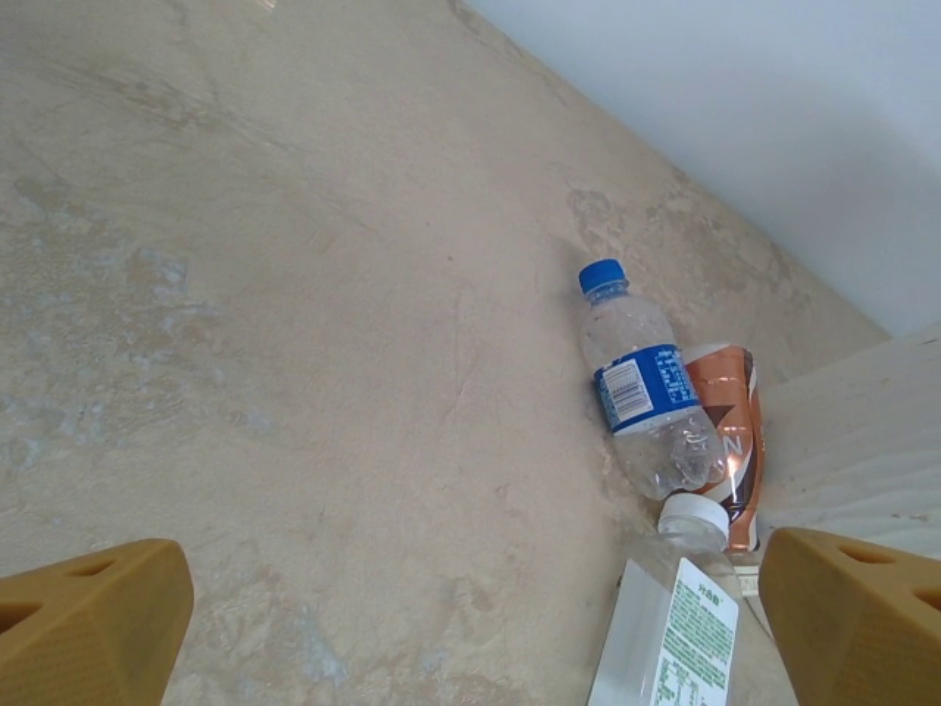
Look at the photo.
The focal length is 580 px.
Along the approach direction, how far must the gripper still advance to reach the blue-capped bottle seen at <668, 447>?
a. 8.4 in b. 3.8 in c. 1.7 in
a
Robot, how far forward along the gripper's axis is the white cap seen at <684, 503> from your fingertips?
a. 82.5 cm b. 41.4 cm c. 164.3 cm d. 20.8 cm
d
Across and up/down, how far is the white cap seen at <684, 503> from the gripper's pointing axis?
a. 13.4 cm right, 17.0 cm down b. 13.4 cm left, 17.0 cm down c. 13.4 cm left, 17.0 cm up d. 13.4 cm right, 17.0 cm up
a
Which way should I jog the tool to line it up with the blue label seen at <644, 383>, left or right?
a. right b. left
a
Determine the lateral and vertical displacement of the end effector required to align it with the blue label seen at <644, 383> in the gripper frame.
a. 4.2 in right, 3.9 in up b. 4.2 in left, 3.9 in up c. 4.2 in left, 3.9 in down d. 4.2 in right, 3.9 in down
d
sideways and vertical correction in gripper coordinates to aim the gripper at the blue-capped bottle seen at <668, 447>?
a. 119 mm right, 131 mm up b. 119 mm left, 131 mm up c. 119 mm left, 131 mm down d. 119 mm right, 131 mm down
d
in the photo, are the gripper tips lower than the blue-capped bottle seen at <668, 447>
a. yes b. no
a
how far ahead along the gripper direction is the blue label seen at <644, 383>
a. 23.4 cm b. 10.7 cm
a
